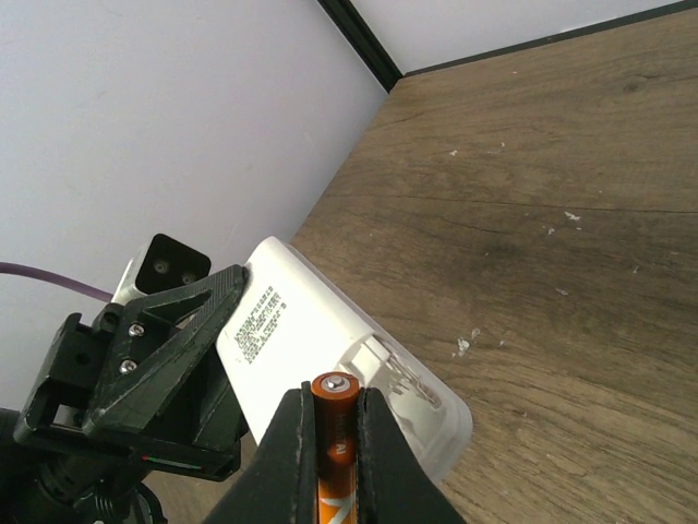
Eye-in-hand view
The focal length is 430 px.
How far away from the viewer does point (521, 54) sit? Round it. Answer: about 52 cm
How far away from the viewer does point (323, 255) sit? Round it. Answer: about 56 cm
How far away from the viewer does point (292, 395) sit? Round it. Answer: about 9 cm
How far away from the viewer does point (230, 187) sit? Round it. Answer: about 64 cm
